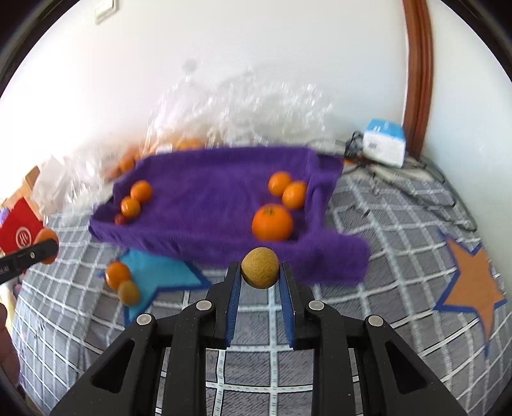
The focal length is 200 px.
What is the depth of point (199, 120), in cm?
39.1
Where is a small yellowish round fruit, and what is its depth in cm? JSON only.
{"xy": [260, 265], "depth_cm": 10.6}
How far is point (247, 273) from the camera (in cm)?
10.7
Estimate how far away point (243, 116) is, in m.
0.371
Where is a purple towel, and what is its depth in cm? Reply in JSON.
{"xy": [198, 215], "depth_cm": 25.2}
